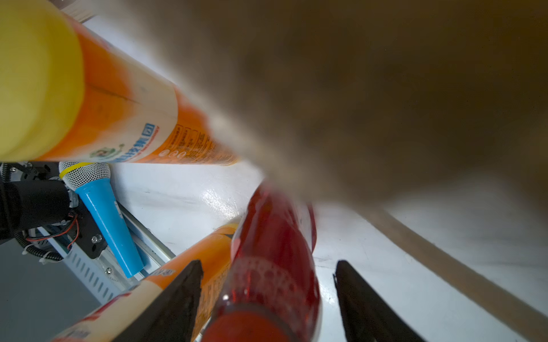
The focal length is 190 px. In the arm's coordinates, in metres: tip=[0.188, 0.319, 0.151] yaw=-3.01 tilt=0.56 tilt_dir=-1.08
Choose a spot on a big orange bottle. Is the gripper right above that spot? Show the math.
Big orange bottle: at (86, 107)
Going straight down, the gripper lands at: (294, 216)
Offset right in the picture ≈ -0.054 m
Offset up in the picture ≈ 0.067 m
Picture right, in the arm's axes = (cos(yaw), sin(yaw)) = (cos(-3.01), sin(-3.01)) = (-0.991, -0.131)
Picture up, in the arm's axes = (-sin(yaw), cos(yaw)) = (0.131, -0.991)
Move = offset right × picture right + offset up × picture up = -0.054 × (-0.991, -0.131) + 0.067 × (0.131, -0.991) = (0.062, -0.059) m
New position = tip + move = (0.188, 0.319) + (0.062, -0.059) = (0.250, 0.260) m
Length of the move = √(0.062² + (-0.059)²) = 0.086 m
Lined up (within 0.02 m)? 0.086 ≥ 0.02, so no
